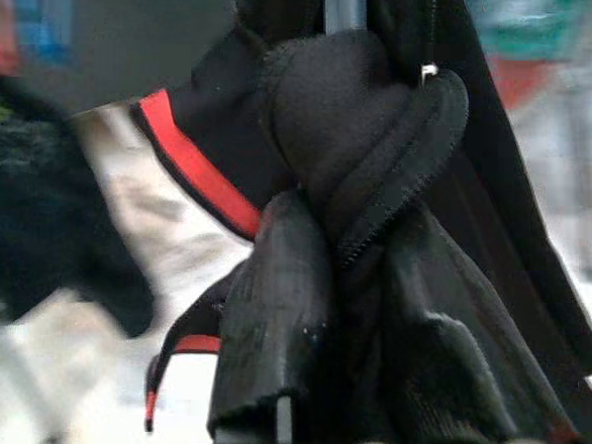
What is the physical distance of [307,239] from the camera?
2.48 inches

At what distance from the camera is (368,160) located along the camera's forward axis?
6.5 cm

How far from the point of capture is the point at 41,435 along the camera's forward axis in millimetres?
800

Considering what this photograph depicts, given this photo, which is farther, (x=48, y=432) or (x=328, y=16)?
(x=48, y=432)

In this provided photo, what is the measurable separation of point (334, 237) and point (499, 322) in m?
0.028

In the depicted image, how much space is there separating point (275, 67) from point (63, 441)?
95.7cm

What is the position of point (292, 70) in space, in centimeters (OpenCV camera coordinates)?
(-0.1, -2.8, 7.3)

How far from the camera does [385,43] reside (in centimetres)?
7.8

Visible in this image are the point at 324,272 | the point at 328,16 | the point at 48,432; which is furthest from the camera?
the point at 48,432

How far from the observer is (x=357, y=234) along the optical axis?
64 mm

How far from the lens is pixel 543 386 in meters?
0.064

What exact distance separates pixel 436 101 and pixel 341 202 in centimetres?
2.3

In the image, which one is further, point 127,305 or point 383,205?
point 127,305

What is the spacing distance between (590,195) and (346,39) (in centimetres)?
94.7

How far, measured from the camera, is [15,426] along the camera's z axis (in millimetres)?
819

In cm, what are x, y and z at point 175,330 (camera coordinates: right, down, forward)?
(-3.3, 3.0, 11.1)

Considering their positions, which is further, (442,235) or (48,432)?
(48,432)

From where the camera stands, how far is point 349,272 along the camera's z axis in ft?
0.211

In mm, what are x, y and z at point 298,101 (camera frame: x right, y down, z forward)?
(0, -21, 71)

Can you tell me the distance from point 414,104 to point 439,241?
0.024 metres

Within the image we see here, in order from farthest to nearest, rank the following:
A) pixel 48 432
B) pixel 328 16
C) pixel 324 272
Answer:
pixel 48 432
pixel 328 16
pixel 324 272

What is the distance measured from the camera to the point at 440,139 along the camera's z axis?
0.064 meters

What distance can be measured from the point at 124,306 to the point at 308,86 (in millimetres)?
859
